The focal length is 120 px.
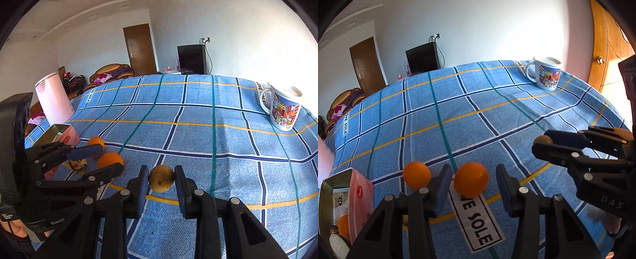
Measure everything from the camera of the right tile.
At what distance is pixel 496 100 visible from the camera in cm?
26.1

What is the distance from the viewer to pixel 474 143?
7.06 inches

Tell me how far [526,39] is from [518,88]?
878mm

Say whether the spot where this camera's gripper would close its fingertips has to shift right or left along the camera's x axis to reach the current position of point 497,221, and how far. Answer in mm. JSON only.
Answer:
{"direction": "right", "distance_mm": 25}

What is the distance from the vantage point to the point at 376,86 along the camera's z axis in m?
2.826

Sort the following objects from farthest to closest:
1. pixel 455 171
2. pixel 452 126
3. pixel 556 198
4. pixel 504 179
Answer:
pixel 452 126 → pixel 455 171 → pixel 504 179 → pixel 556 198

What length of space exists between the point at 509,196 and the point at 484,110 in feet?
0.630

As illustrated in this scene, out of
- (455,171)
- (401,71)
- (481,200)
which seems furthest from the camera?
(401,71)

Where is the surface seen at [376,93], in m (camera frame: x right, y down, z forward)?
(-0.294, -0.130, 0.263)

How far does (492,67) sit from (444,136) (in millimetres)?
273

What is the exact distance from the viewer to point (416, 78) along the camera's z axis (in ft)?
0.941

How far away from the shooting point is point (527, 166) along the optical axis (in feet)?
0.470

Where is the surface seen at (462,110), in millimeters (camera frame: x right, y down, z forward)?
(-22, -53, 244)

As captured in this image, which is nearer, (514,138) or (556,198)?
(556,198)

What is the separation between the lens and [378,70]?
2638mm

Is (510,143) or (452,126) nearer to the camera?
(510,143)

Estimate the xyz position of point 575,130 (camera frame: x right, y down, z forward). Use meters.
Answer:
(0.200, -0.011, 0.176)

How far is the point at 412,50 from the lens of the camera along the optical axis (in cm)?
129.4

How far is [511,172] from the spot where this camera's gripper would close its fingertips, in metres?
0.049

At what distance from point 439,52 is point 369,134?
1.555 m

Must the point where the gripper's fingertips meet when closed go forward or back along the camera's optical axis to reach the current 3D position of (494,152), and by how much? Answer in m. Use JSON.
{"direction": "forward", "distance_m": 0.034}

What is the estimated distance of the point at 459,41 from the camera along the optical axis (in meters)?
1.076

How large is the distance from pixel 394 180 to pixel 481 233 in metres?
0.135

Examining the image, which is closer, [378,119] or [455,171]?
[455,171]

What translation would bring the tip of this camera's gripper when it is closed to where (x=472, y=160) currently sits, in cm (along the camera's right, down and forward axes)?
(-0.1, -0.3, 2.8)

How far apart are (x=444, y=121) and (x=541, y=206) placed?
206 mm

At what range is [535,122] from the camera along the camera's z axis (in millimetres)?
199
